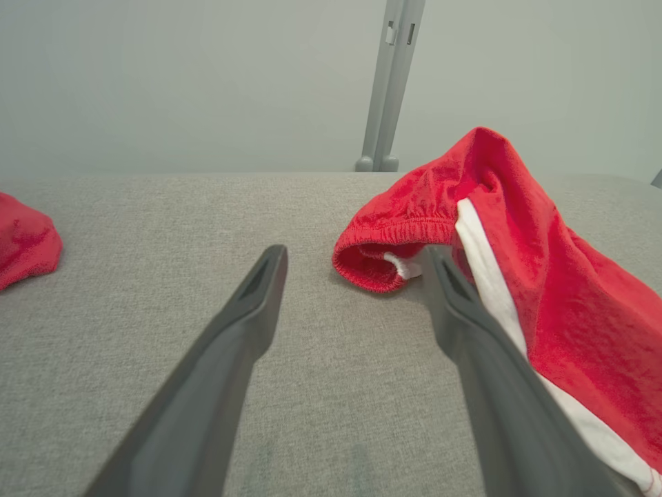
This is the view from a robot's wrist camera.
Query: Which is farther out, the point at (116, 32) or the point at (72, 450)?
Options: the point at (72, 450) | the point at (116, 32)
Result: the point at (116, 32)
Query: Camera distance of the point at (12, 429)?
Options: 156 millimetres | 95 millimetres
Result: 156 millimetres
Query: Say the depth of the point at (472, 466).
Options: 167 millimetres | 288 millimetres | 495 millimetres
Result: 167 millimetres
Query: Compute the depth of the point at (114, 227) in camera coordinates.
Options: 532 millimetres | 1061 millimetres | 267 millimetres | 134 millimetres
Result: 267 millimetres
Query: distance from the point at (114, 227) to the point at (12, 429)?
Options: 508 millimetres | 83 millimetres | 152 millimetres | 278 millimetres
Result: 152 millimetres
